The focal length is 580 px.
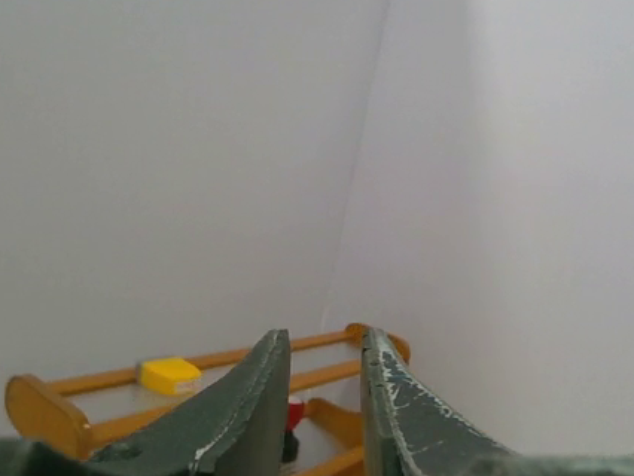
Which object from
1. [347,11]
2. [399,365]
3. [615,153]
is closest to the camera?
[399,365]

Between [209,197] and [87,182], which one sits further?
[209,197]

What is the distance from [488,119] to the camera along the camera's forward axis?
31.79 inches

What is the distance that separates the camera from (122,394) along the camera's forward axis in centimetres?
52.7

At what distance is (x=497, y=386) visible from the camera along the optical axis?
777 mm

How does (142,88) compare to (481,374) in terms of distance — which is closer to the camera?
(142,88)

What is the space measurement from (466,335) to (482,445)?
2.503 feet

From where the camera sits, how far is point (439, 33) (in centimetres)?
86.2

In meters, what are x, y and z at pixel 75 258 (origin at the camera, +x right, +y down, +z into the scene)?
(-0.250, 0.021, 0.617)

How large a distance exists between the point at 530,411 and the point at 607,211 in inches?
11.02

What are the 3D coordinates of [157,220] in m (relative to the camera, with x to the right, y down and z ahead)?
(-0.184, -0.020, 0.683)

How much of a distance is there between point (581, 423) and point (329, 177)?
0.497 meters

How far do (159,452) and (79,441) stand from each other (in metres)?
0.396

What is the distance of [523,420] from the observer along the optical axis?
0.753 m

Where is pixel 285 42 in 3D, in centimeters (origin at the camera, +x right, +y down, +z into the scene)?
(-4.1, -25.8, 77.0)

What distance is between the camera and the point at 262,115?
0.769m

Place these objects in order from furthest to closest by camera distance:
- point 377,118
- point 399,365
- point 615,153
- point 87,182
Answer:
point 377,118, point 615,153, point 87,182, point 399,365

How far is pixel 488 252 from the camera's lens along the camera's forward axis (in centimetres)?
79.6

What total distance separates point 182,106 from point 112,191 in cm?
12.6

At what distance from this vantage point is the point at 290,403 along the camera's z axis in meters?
0.716

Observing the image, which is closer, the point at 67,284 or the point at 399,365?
the point at 399,365

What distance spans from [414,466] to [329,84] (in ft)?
2.724

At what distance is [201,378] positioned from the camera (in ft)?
1.800
